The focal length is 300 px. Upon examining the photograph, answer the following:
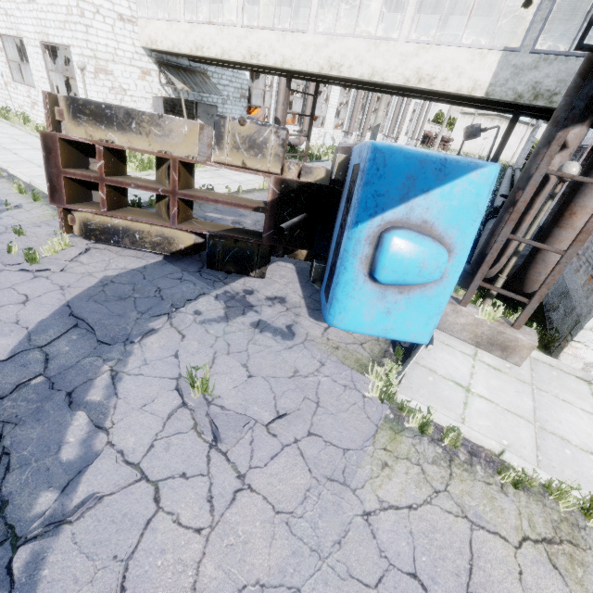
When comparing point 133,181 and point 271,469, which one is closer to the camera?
point 271,469

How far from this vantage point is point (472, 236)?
4172 mm

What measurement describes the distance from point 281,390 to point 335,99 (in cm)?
3330

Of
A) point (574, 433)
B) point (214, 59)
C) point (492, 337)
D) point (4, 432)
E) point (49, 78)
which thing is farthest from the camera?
point (49, 78)

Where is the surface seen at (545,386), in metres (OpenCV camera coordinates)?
(4.54, 1.65, 5.41)

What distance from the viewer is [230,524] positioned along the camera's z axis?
2.91 meters

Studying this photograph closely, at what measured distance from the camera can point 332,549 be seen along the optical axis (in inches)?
113

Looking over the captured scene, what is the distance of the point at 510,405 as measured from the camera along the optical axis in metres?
4.88

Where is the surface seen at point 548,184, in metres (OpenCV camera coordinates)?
(4.59, -2.04, 5.41)

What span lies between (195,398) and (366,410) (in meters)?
2.42

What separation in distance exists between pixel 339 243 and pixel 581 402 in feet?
16.8

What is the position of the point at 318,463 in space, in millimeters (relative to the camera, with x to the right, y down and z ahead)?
(261, 2003, 3551)

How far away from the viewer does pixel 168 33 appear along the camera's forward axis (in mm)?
13047

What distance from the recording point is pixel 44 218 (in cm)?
761

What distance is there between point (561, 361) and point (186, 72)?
2026 centimetres

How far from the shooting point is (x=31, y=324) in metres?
4.60

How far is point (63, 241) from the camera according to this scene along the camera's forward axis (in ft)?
21.1

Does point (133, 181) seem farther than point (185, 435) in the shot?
Yes

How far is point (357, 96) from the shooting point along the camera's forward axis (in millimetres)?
31031

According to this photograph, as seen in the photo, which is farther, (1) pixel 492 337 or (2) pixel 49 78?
(2) pixel 49 78

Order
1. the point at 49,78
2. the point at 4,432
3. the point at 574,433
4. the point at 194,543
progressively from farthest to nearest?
the point at 49,78 > the point at 574,433 > the point at 4,432 > the point at 194,543

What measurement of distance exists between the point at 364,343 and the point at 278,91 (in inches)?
891

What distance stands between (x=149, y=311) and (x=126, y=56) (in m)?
15.4
